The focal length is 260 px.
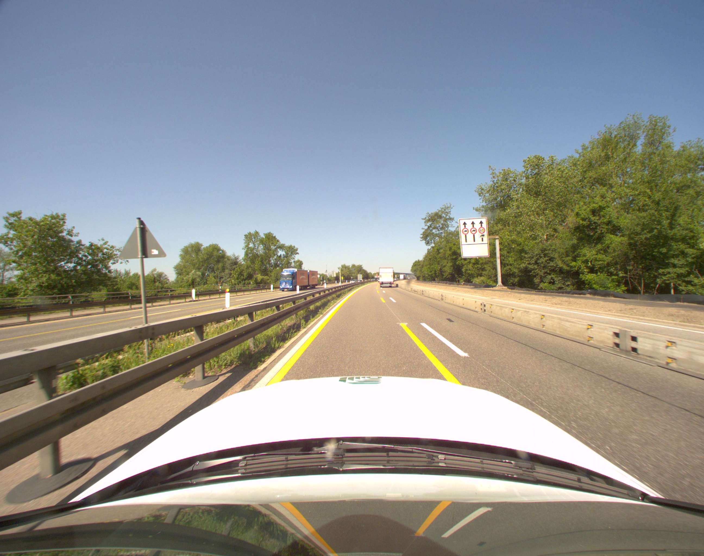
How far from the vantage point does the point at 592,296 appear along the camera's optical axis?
51.7ft

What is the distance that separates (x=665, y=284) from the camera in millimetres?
16392

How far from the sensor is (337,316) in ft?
36.6

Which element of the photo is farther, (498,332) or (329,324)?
(329,324)

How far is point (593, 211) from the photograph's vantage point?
672 inches

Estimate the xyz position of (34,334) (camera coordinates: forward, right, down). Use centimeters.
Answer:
(1100, -1349, 238)

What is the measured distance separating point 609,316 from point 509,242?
22.4 m

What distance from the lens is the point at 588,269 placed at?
17803 millimetres

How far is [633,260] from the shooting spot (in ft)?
52.3

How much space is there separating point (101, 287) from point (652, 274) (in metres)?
40.4

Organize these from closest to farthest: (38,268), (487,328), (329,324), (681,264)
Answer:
(487,328), (329,324), (681,264), (38,268)

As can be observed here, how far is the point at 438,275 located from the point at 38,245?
183 ft

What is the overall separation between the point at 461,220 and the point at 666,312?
68.2 ft

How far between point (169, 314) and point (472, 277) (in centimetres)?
3931

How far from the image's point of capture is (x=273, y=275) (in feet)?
249

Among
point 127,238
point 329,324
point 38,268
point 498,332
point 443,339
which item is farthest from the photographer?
point 38,268

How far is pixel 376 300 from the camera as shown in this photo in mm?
19134

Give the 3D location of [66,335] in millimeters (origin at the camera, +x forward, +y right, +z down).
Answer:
(10681, -11793, 2356)

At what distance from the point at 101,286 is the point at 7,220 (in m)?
7.07

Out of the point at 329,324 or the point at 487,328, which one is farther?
the point at 329,324

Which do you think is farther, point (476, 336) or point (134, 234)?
point (476, 336)

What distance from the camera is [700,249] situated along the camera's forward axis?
12999 millimetres

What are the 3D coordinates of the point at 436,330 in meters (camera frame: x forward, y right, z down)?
(7.67, 2.33, 1.57)
